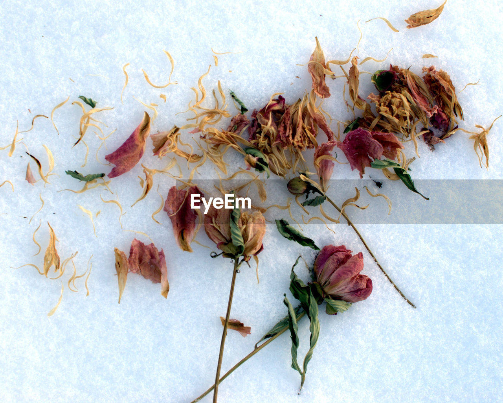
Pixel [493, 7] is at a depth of 38.4 cm.
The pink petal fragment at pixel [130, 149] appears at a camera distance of 35.6 cm.
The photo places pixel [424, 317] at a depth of 38.3 cm.
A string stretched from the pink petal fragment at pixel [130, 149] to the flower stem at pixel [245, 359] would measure 16.1 cm.
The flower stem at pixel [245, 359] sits 35.6 cm from the camera.
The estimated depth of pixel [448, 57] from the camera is 38.3 cm.
